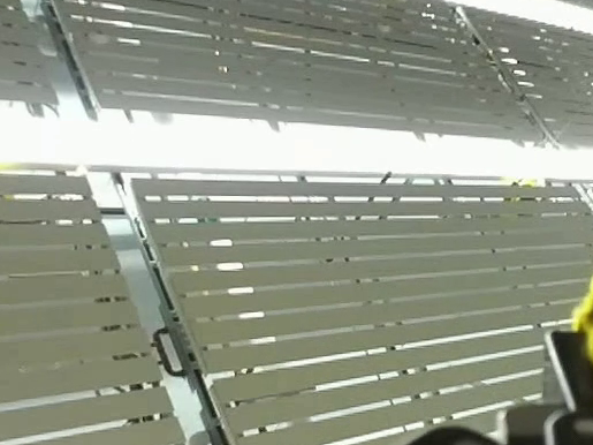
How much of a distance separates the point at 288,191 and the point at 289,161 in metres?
0.163

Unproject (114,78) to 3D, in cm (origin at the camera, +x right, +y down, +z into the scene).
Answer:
(-82.8, -66.1, 424.0)

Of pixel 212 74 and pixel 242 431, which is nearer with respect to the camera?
pixel 242 431

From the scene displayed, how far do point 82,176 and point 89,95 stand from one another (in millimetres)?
498

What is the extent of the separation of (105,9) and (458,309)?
2285mm

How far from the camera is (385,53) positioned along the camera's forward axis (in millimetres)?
5183

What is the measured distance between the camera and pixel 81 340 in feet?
10.871

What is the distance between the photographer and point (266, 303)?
382.6cm

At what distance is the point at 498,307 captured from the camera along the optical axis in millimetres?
4344

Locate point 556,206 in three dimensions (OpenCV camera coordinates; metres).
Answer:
(1.573, -0.104, 4.985)

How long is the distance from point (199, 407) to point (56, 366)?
0.545 m

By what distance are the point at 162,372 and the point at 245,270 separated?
70.2 cm

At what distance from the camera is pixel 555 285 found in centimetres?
460.6

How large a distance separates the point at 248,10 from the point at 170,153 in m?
1.233

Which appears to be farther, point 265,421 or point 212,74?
point 212,74

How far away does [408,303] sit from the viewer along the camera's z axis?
13.584 ft

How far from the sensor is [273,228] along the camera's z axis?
4104 mm

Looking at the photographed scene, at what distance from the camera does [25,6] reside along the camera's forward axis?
425.7cm

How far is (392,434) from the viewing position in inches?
143.63

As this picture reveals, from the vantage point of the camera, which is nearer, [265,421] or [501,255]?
[265,421]

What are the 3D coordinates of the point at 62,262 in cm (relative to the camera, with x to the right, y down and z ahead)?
(-88.9, 16.3, 348.5)
